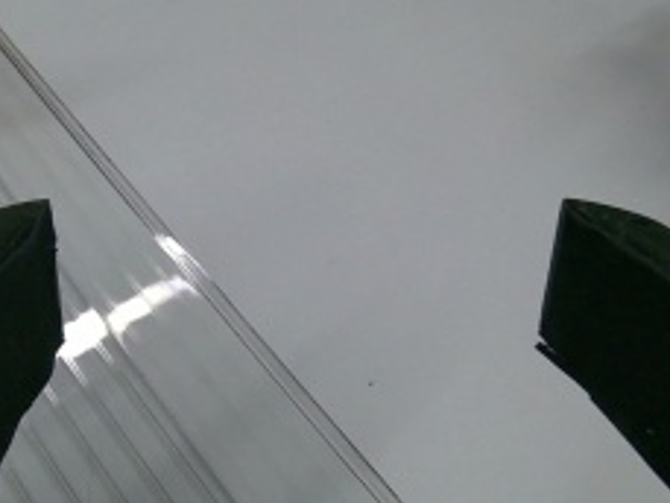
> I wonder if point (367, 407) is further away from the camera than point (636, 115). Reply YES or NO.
NO.
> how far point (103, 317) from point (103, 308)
Best guess: 0.003 m.
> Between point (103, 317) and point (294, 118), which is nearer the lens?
Point (103, 317) is closer.
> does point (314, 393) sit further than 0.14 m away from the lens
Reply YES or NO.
YES.
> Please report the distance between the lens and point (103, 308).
The depth is 0.203 m.
